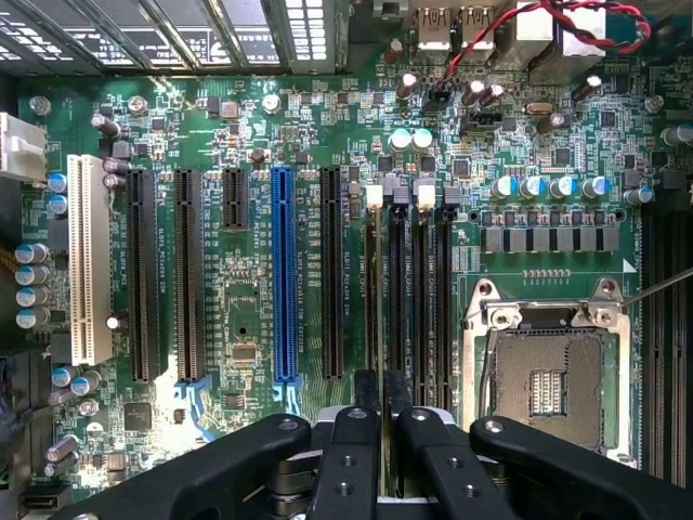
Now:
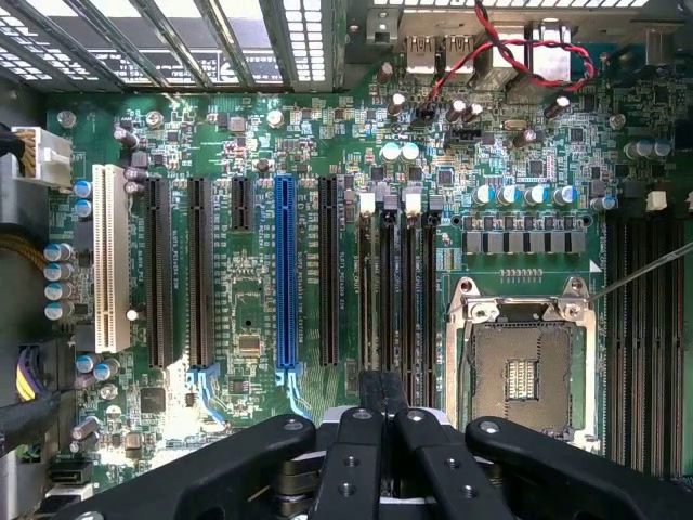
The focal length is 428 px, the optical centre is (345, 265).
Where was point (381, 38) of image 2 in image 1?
[390, 9]
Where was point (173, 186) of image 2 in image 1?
[159, 180]
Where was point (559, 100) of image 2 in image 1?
[590, 79]
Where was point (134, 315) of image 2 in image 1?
[115, 323]
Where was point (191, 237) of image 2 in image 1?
[178, 236]
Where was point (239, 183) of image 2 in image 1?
[232, 175]
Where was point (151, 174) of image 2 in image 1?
[133, 166]
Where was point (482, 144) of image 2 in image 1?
[502, 130]
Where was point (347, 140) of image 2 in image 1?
[351, 127]
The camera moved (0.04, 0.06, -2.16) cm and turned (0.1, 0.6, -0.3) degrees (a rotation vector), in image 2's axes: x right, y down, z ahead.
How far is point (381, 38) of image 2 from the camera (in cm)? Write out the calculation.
In image 1: (390, 9)
Lens distortion: small
Corrected for the turn = (390, 9) rotated by (-0.1, -0.6, 0.3) degrees = (387, 11)
Disparity in y = 11 - 38 = -27 px
Pixels from centre = 11 - 265 = -254 px
Depth = (focal length * move down - pixels from centre * move ahead) / disparity = (428 * 0.06 - (-254) * (-2.16)) / (-27) = (25.68 - 548.64) / (-27) = -522.96 / (-27) = 19.4 cm
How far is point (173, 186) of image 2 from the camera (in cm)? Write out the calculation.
In image 1: (159, 180)
Lens distortion: small
Corrected for the turn = (159, 180) rotated by (-0.1, -0.6, 0.3) degrees = (154, 179)
Disparity in x = 154 - 173 = -19 px
Pixels from centre = 154 - 345 = -191 px
Depth = (focal length * move right - pixels from centre * move ahead) / disparity = (428 * 0.04 - (-191) * (-2.16)) / (-19) = (17.12 - 412.56) / (-19) = -395.44 / (-19) = 20.8 cm
